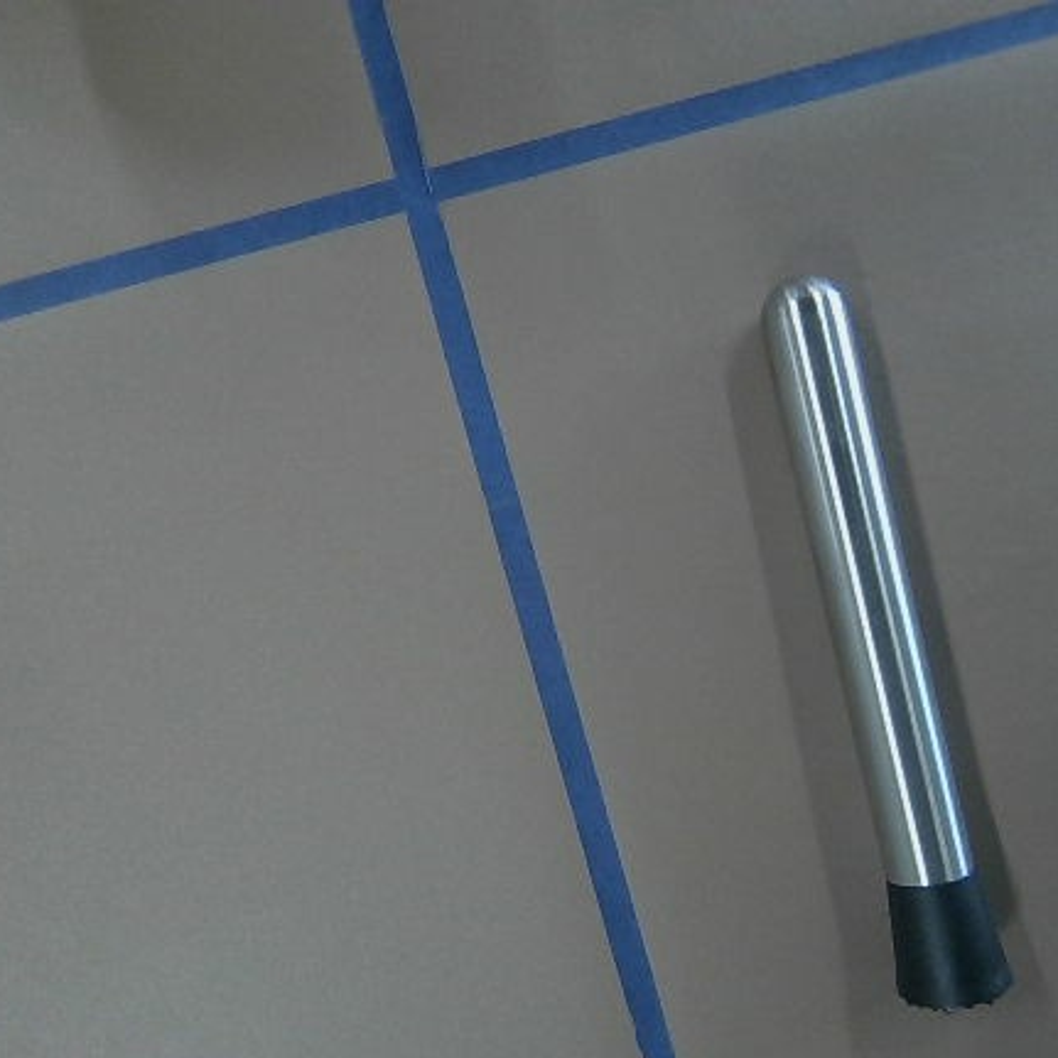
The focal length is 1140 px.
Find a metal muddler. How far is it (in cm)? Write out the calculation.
Pixel: (953, 963)
Endpoints: (785, 286), (960, 1004)
Size in the image = √((960 − 785)² + (1004 − 286)²) = 739 px
Real size ≈ 21.0 cm
Depth = focal length × real size ÷ size in the image = 1140 × 21.0 ÷ 739 = 32.4 cm
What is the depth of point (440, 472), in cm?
33.4
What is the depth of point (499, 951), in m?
0.341
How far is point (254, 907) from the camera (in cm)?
33.9
